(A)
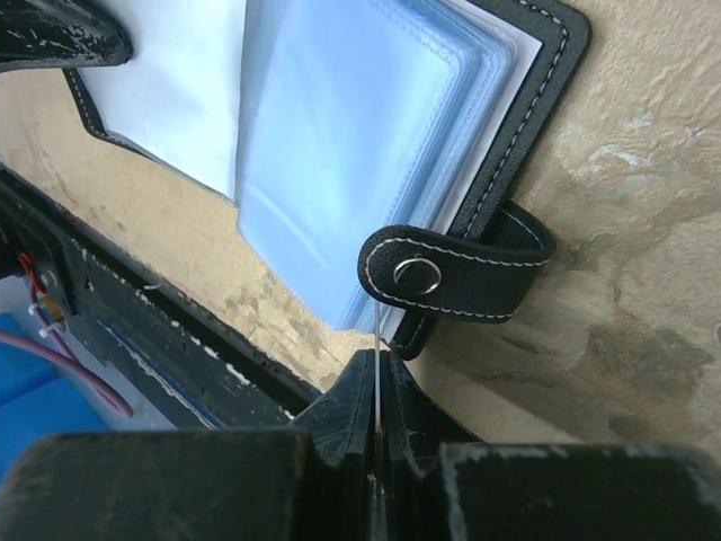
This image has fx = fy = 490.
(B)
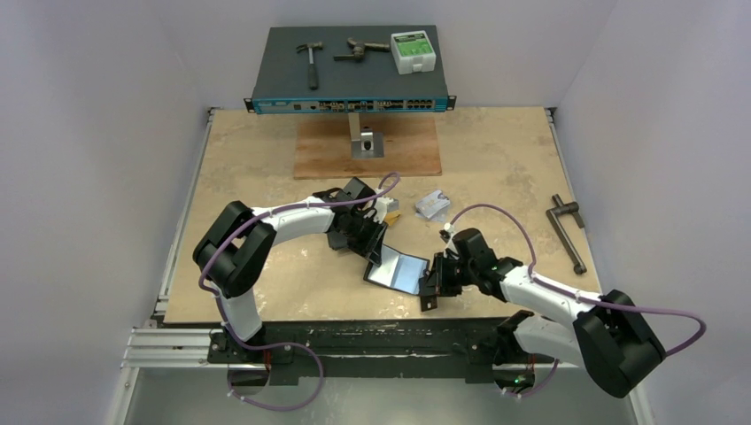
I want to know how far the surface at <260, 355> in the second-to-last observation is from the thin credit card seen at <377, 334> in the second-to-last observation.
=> Just about 11.1 cm.
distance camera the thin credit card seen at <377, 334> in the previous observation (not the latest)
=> About 14.8 cm from the camera.
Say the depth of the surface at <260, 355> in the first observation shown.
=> I'd estimate 24.3 cm.
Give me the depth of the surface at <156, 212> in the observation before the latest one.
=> 24.9 cm.
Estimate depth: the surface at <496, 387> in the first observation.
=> I'd say 14.2 cm.
